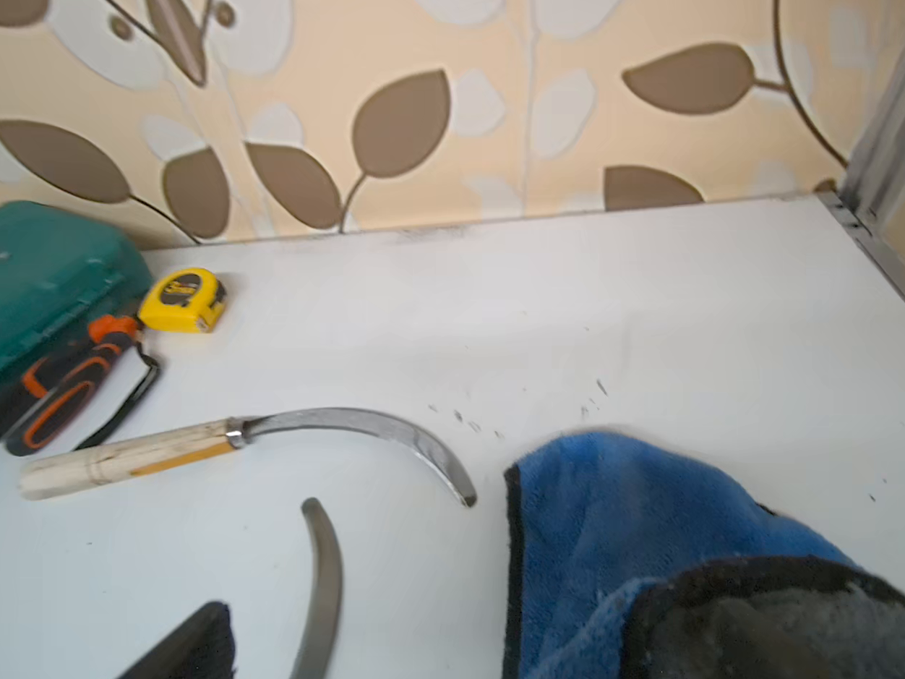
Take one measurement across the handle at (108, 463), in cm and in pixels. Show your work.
Actual span ≈ 13.6 cm
Edges: (19, 485), (227, 434)
Apparent span = √((227 - 19)² + (485 - 434)²) = 214 px
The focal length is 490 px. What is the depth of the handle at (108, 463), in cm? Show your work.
Depth = focal length × actual span / apparent span = 490 × 13.6 / 214 = 31.1 cm
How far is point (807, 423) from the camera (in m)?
0.300
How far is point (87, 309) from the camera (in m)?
0.409
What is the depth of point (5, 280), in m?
0.401
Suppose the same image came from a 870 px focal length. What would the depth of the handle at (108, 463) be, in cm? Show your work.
Depth = focal length × actual span / apparent span = 870 × 13.6 / 214 = 55.3 cm
